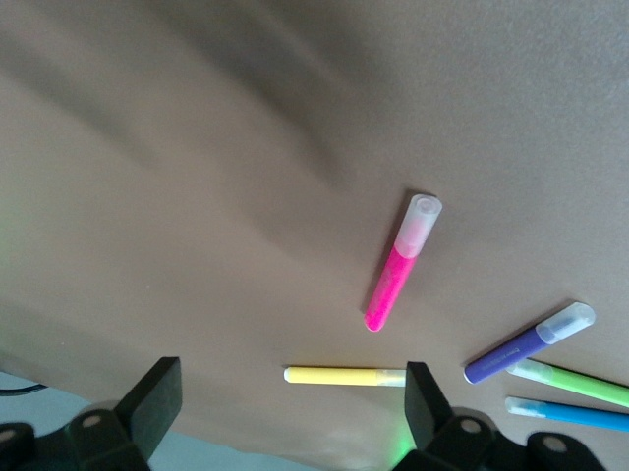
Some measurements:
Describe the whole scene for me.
Colourful markers with translucent caps are scattered on a greyish-beige surface, mostly toward the right and bottom of the view. Dark gripper fingers poke in from the bottom edge, and soft shadows fall across the upper left. There's a light blue area at the lower left and a green glow near the right finger.
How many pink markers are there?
There is one pink marker.
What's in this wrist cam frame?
Several capped, brightly coloured markers lie on a plain grey-beige surface, with the gripper's dark fingers showing at the bottom edge.
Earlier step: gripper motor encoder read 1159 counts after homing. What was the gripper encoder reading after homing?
1159 counts
For this image, determine the depth of the point at (370, 242). A rough figure will do.
0.22 meters
